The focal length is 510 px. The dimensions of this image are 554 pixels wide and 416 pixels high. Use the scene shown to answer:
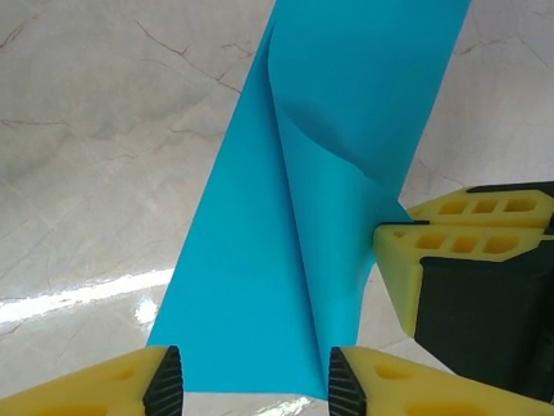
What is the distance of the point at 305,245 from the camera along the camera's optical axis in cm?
18.5

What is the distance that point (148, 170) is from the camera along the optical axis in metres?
0.144

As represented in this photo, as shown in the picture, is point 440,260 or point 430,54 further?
point 430,54

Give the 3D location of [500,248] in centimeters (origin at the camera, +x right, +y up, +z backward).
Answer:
(7.2, -1.3, -16.6)

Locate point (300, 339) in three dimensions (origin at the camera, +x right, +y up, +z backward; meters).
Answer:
(0.009, -0.053, -0.207)

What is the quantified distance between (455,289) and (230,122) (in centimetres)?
8.8

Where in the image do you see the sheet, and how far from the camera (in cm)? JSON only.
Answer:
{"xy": [321, 166], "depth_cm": 17.5}

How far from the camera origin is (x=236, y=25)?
0.150 meters

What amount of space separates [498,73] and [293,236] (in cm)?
14.8

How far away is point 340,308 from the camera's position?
0.200 m

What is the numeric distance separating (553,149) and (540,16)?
0.089m

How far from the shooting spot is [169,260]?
0.157 meters

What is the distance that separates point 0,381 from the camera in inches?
5.22

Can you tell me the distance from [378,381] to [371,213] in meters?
0.124

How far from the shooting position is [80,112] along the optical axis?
127mm

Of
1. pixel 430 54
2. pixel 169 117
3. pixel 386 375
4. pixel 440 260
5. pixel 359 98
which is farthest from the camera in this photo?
pixel 430 54

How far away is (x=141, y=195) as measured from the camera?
145 mm

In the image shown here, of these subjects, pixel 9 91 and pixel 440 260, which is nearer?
pixel 9 91
